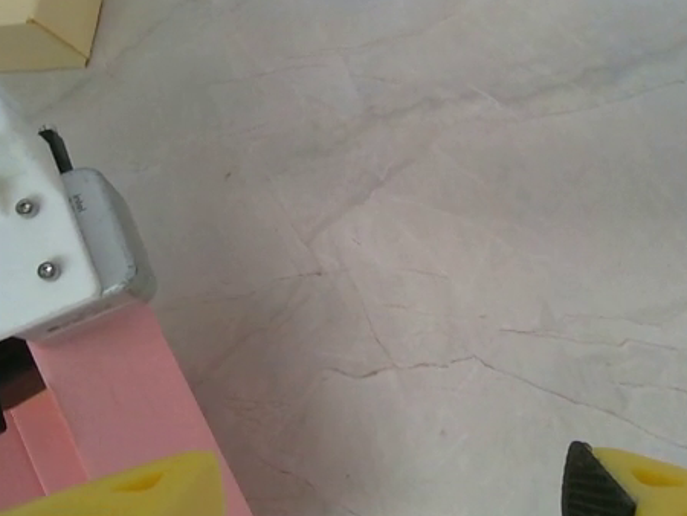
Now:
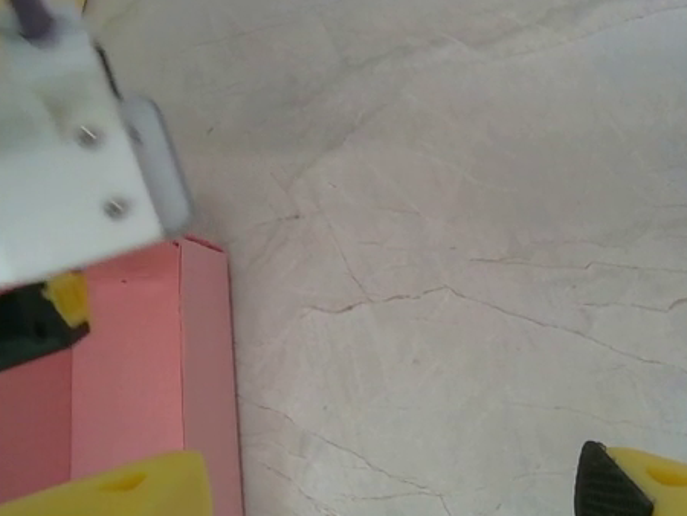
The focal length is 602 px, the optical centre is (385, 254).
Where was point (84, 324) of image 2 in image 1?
moved
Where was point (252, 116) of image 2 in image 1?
[272, 163]
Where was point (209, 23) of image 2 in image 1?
[227, 61]
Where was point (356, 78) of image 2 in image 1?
[382, 129]
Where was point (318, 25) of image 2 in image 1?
[342, 69]
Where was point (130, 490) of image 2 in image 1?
on the gripper
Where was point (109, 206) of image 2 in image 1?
moved
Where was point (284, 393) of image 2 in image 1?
[305, 458]
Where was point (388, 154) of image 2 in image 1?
[415, 213]
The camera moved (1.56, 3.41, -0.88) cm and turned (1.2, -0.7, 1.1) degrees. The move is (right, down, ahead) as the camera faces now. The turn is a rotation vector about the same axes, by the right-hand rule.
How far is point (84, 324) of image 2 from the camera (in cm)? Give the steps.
Match in image 1: it moved, so can't triangulate
Depth by eye ≈ 23.2 cm
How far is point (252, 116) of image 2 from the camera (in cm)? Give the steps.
Match in image 1: (272, 163)
Lens distortion: small
Corrected for the turn = (272, 163) rotated by (-1.2, 0.7, -1.1) degrees = (278, 178)
Disparity in y = 178 - 116 = 62 px
Pixels from centre = 178 - 254 = -76 px
Depth = (focal length · move down - pixels from centre · move ahead) / disparity = (602 · 3.41 - (-76) · (-0.88)) / 62 = (2052.82 - 66.88) / 62 = 1985.94 / 62 = 32.0 cm
